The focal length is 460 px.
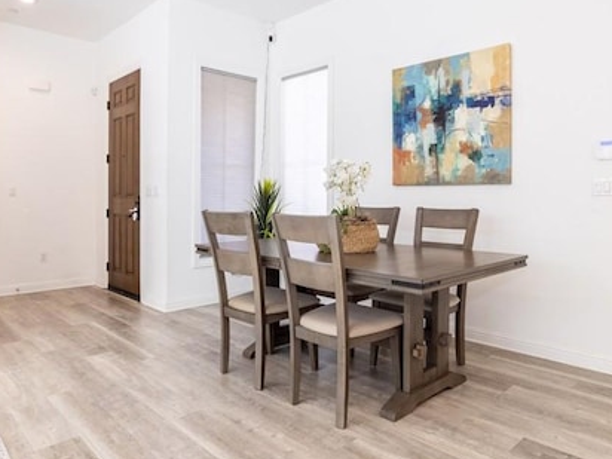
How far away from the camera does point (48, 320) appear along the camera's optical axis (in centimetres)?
400

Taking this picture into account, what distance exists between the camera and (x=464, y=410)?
2.31 m

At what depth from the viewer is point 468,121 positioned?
3.27 metres

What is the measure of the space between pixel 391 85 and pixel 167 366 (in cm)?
270

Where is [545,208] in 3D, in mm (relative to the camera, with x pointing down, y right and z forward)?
(-140, 1551, 2989)

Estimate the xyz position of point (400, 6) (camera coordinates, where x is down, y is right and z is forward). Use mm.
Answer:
(-1835, 775, 3695)

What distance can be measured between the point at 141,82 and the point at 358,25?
2.22 m

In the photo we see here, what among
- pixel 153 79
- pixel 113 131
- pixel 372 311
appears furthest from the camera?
pixel 113 131

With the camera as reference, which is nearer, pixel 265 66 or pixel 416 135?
pixel 416 135

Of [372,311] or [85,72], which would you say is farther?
[85,72]

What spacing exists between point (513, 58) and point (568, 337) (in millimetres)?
1851

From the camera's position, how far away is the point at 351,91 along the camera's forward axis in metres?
4.09

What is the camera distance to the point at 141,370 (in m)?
2.86

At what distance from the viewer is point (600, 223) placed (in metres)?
2.77

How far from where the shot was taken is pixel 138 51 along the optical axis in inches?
182

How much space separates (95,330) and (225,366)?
4.86 feet

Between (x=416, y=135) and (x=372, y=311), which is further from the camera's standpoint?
(x=416, y=135)

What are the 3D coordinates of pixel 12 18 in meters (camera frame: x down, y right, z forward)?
(-2.18, -3.03, 4.65)

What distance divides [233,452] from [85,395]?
3.36 ft

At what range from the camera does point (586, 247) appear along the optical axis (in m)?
2.84

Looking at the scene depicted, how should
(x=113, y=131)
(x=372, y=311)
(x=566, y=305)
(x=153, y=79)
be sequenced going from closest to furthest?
1. (x=372, y=311)
2. (x=566, y=305)
3. (x=153, y=79)
4. (x=113, y=131)

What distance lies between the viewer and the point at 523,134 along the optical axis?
10.0 feet

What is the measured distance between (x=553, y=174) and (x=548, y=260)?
1.82 feet
